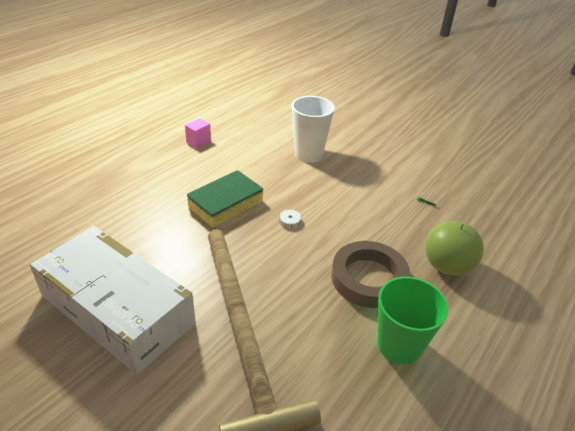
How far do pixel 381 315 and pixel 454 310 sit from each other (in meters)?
0.16

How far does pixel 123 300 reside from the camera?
62.5 cm

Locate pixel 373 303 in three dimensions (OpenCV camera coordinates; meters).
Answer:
(0.119, 0.122, 0.709)

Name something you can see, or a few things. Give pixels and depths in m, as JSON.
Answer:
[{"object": "block", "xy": [198, 133], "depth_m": 0.983}]

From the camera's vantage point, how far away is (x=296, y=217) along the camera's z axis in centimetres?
84.0

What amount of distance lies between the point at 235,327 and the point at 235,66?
2.710 feet

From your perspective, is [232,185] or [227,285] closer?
[227,285]

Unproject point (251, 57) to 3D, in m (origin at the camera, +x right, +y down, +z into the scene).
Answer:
(-0.096, -0.417, 1.343)

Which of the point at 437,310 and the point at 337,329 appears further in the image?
the point at 337,329

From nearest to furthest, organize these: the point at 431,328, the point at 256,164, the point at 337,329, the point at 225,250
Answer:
1. the point at 431,328
2. the point at 337,329
3. the point at 225,250
4. the point at 256,164

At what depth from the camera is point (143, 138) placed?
1.02 m

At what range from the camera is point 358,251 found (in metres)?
0.77

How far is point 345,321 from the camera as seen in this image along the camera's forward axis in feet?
2.29

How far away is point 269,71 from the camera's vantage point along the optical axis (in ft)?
4.21

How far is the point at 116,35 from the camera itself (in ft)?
4.62

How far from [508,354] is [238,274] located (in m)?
0.38

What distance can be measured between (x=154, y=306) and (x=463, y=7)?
1575 mm

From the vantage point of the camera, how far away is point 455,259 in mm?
724
